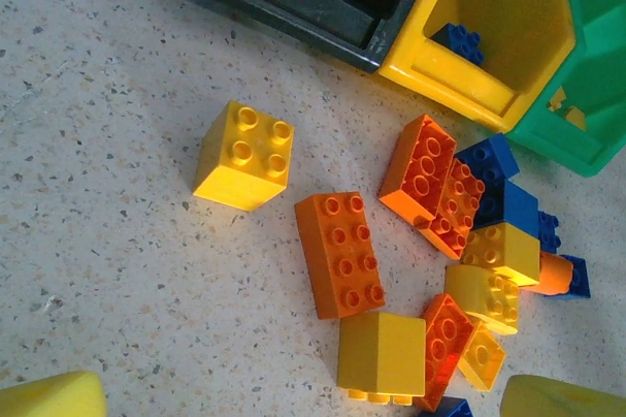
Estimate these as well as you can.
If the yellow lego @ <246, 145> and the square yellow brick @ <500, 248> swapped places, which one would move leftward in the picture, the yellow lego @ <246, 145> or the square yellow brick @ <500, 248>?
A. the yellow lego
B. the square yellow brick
B. the square yellow brick
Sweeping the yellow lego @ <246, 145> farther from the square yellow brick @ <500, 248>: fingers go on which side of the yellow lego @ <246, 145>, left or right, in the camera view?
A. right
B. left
A. right
